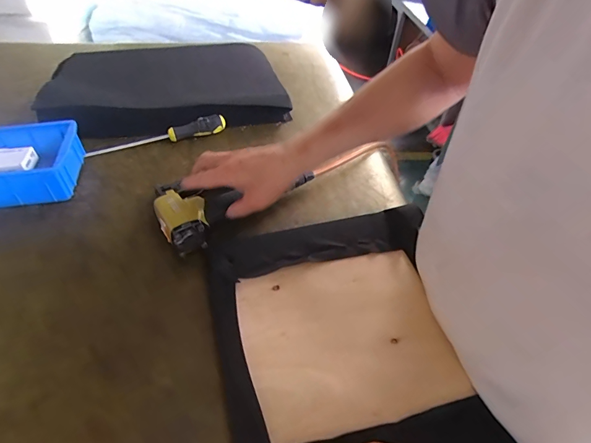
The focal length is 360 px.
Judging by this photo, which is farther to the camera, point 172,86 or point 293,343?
point 172,86

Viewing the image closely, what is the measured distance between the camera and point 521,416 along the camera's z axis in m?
0.326

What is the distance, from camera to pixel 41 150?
56.1 cm

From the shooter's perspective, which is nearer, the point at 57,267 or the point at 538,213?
the point at 538,213

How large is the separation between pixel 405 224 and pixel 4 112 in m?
0.754

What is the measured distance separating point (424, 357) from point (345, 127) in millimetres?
273

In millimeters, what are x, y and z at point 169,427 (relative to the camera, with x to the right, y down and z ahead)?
(-120, 196, 333)

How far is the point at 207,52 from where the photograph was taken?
839 millimetres

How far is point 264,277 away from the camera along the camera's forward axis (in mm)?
449

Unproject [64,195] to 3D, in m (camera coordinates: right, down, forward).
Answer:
(-0.348, -0.039, 0.518)

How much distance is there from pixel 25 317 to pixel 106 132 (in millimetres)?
361

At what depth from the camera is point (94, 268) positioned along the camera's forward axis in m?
0.455

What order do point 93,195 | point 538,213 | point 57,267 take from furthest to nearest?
point 93,195 → point 57,267 → point 538,213

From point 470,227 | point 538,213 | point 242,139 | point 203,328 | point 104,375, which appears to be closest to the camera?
point 538,213

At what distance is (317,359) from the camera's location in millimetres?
385

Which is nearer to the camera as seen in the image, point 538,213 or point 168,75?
point 538,213

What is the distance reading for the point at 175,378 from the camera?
365 millimetres

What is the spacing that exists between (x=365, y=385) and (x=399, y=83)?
13.32 inches

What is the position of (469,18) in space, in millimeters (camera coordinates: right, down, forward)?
(148, -174, 316)

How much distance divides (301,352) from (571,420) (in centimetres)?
22.7

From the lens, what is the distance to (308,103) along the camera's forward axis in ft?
2.620

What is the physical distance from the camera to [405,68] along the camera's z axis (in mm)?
428

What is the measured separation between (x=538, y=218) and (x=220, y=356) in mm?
321
